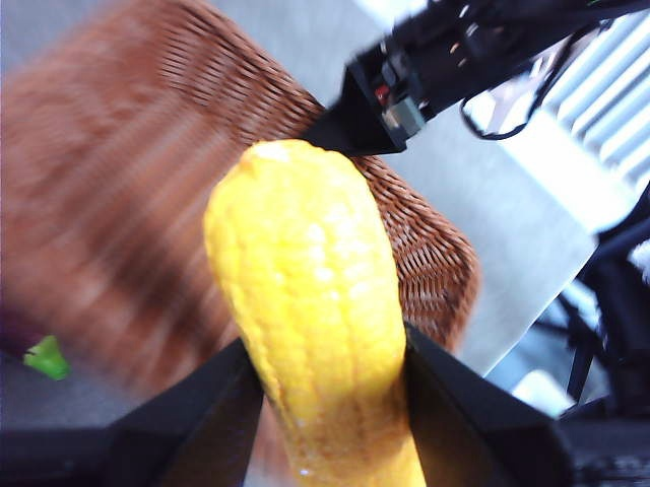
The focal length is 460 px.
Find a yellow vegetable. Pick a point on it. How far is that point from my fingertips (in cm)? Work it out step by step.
Where the fingertips would meet: pixel (332, 337), depth: about 13.3 cm
Yellow vegetable: pixel (309, 305), depth: about 11.8 cm
Ahead = object depth - fingertip depth = 11.8 - 13.3 = -1.5 cm
Right of the fingertips: about -0.6 cm
Down from the fingertips: about -1.1 cm
Total distance = sqrt(ahead^2 + right^2 + down^2) = sqrt((-1.5)^2 + (-0.6)^2 + (-1.1)^2) = 2.0 cm
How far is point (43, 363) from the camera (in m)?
0.329
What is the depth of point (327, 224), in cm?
11.4
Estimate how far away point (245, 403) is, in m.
0.135
